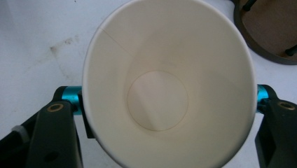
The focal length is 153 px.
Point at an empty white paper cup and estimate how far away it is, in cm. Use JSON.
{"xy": [168, 87], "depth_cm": 11.7}
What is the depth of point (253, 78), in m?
0.07
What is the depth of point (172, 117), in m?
0.11
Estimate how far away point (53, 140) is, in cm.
5.1
